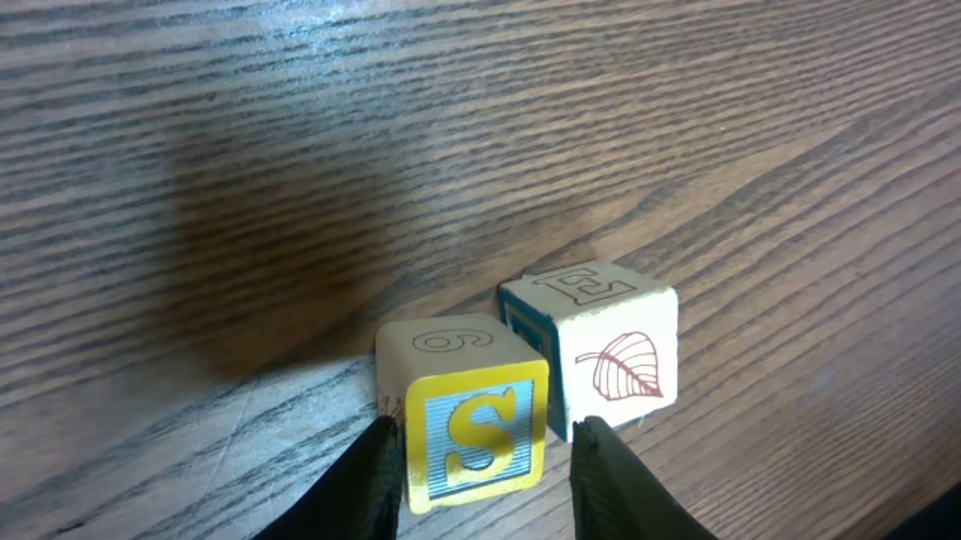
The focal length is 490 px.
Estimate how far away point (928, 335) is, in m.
0.204
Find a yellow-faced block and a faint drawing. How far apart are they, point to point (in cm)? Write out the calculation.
Yellow-faced block: pixel (461, 374), depth: about 8.9 cm
Faint drawing: pixel (625, 368), depth: about 10.4 cm
Gap in the image plane: about 3.4 cm
Depth gap = 10.4 - 8.9 = 1.5 cm
Distance = sqrt(gap in the image plane^2 + depth gap^2) = sqrt(3.4^2 + 1.5^2) = 3.7 cm
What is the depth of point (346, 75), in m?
0.098
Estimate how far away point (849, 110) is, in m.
0.154
